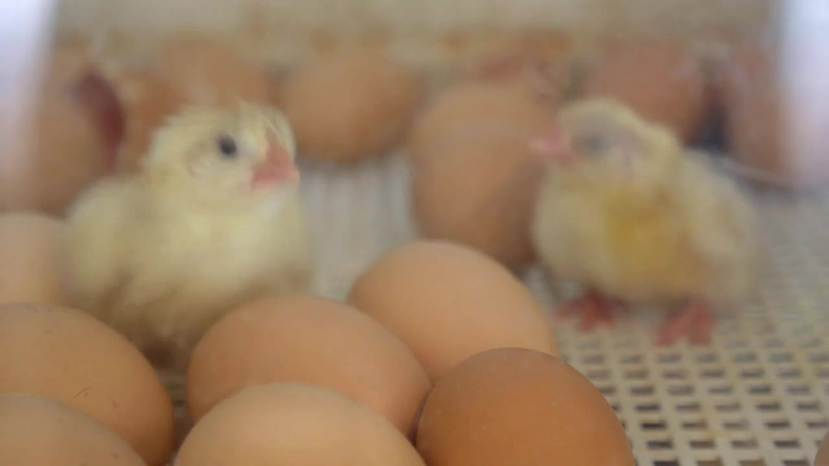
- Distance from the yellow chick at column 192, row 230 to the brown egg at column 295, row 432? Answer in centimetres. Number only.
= 10.2
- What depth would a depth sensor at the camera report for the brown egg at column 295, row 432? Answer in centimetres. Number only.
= 24.4
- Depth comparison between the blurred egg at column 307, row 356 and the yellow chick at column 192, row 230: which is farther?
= yellow chick
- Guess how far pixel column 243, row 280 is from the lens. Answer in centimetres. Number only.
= 33.0
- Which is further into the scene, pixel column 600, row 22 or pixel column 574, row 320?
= pixel column 600, row 22
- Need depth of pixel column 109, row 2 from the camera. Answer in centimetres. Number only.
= 45.0
